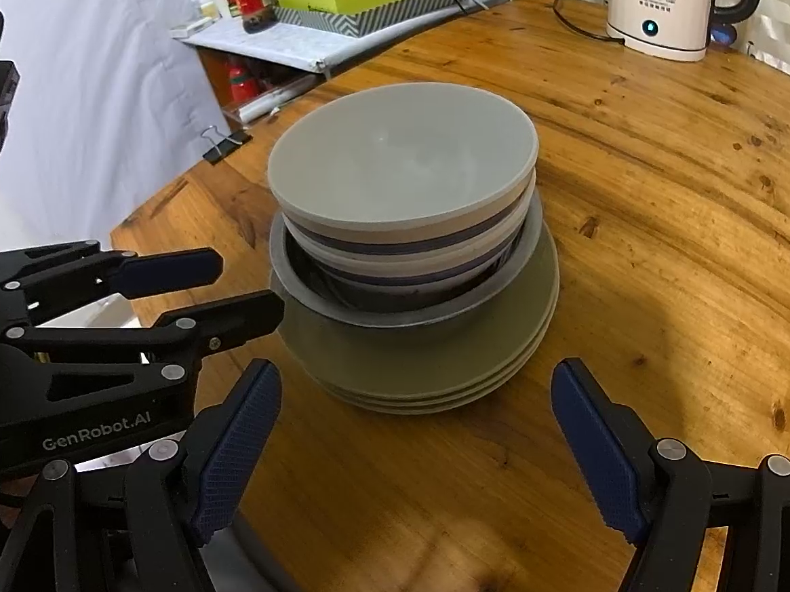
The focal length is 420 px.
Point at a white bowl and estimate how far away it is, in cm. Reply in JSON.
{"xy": [412, 159], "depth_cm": 19.1}
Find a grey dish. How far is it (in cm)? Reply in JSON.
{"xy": [318, 291], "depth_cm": 17.3}
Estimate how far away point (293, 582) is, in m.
0.138
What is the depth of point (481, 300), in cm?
15.3
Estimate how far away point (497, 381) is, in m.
0.175
